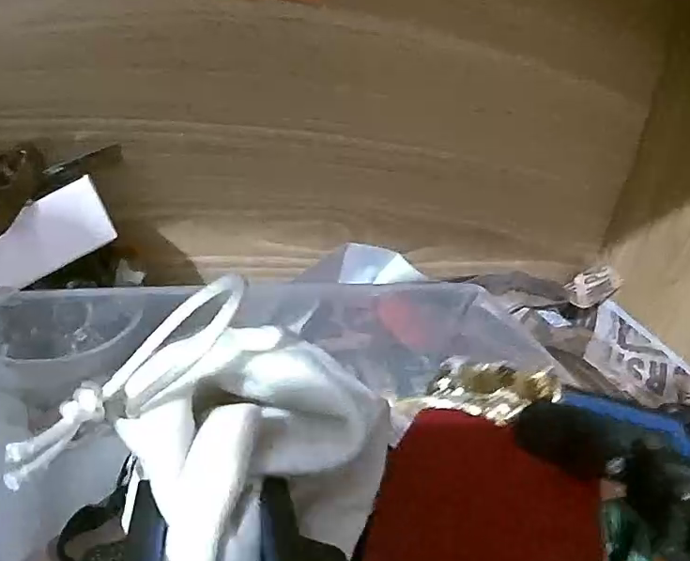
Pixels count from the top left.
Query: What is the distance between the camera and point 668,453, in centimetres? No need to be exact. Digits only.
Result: 14
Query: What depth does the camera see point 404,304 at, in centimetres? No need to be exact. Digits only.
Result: 31
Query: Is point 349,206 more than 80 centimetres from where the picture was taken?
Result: No.
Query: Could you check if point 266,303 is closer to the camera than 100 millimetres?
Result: No.
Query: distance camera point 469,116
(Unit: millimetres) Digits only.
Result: 386
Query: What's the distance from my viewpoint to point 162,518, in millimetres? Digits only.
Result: 93
